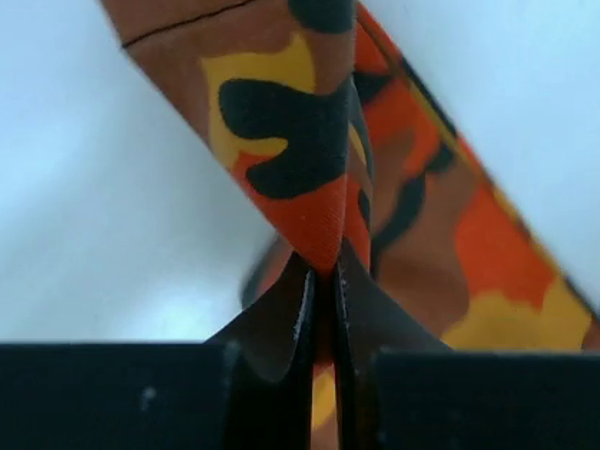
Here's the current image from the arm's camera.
Need to know the nearer one: point (499,207) or point (79,2). Of point (499,207) and point (79,2), the shallower in depth is point (79,2).
Point (589,154) or point (370,308), which one's closer? The nearer to the camera, of point (370,308) and point (589,154), is point (370,308).
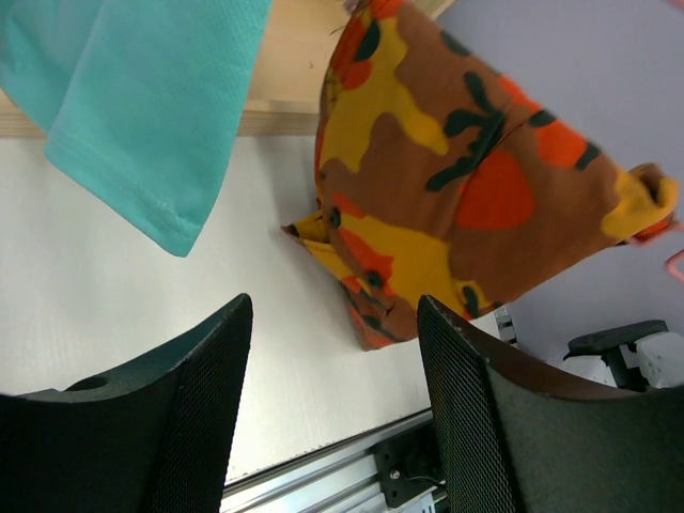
Need to know the nearer one: point (103,217) or point (273,291). Of point (103,217) and point (273,291), the shallower in depth is point (103,217).
Point (214,63) or point (420,202), which one's closer? The nearer to the camera, of point (420,202) and point (214,63), is point (214,63).
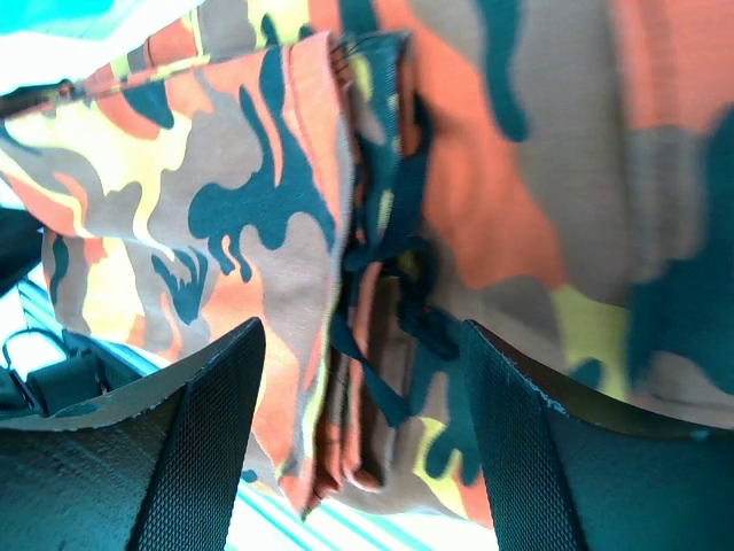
Need to know the nearer one: point (310,226) or point (188,171). Of point (310,226) and point (188,171), the shallower in depth is point (310,226).
Point (369,160) or point (586,39), which one's closer? The nearer to the camera, of point (586,39) and point (369,160), is point (586,39).
